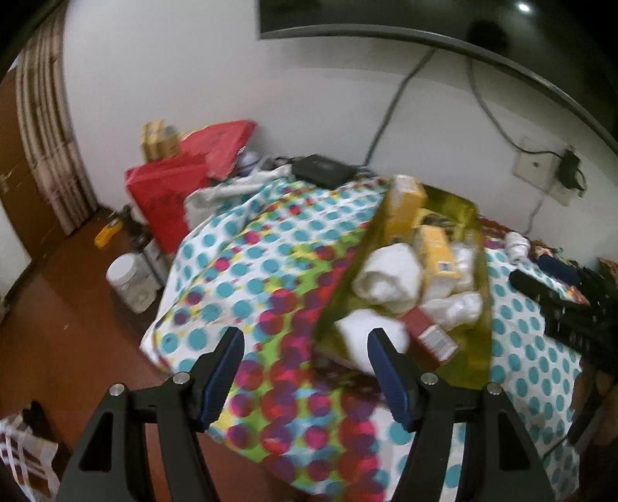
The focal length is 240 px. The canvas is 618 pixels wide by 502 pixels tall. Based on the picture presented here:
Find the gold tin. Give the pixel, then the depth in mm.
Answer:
(481,348), 166 mm

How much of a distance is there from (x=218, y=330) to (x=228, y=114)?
558 mm

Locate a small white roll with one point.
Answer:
(518, 243)

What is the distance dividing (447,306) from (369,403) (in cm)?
11.8

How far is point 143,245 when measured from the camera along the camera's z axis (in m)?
0.368

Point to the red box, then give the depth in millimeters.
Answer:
(431, 335), 182 millimeters

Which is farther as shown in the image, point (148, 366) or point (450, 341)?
point (148, 366)

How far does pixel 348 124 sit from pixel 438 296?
1.255 ft

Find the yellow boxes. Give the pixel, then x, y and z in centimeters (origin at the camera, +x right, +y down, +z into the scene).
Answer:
(435, 251), at (14.0, -1.7, 22.9)

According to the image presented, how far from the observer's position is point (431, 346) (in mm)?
175

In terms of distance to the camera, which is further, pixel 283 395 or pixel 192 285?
pixel 192 285

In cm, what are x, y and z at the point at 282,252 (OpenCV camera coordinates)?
(-2.9, -1.9, 30.9)

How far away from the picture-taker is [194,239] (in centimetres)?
34.2

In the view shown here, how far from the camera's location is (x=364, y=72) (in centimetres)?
32.5

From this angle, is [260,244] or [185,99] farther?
[185,99]

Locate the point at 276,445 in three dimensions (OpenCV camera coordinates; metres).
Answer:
(-0.023, 0.145, 0.152)

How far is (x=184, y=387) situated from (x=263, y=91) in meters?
0.581

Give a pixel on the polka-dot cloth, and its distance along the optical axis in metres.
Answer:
(247, 278), 0.278 metres

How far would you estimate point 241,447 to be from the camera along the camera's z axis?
149 mm

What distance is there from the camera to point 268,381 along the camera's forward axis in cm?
19.3

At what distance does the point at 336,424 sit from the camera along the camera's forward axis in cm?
16.5

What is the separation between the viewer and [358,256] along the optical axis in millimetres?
252

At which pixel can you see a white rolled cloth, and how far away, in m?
[388, 276], 0.213 m
